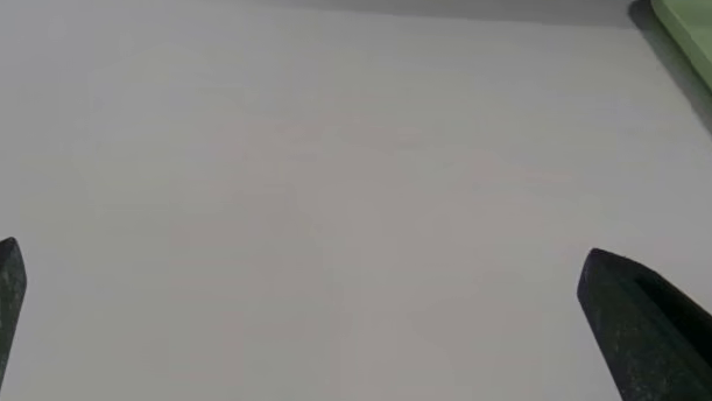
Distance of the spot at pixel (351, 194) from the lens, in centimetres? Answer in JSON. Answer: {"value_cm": 29.5}
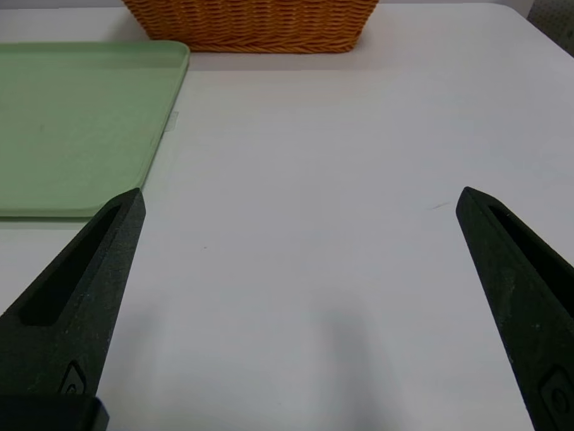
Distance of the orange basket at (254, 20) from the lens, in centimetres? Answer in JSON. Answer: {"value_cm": 41.0}
